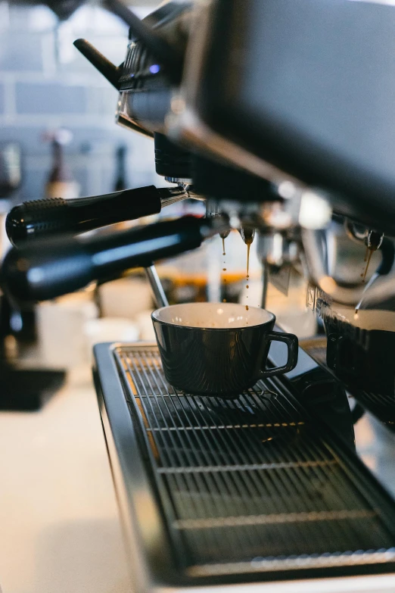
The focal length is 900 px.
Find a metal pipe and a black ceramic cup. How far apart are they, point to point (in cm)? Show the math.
Metal pipe: pixel (157, 286), depth ≈ 81.3 cm
Black ceramic cup: pixel (218, 347), depth ≈ 64.5 cm
Gap in the image plane ≈ 6.8 cm
Depth gap = 81.3 - 64.5 = 16.8 cm
Total distance = √(gap in the image plane² + depth gap²) = √(6.8² + 16.8²) = 18.1 cm
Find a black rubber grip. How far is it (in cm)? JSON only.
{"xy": [79, 213], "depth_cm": 62.7}
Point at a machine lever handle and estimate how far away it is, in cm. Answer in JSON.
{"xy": [93, 257], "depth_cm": 55.7}
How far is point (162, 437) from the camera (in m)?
0.611
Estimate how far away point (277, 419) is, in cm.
64.1
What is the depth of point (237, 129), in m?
0.469
